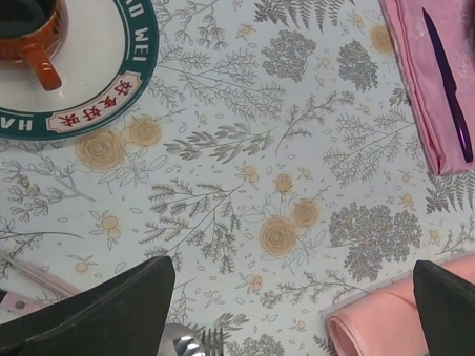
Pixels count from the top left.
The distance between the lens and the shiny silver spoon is 365 millimetres.
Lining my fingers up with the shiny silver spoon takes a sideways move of 100 millimetres left.
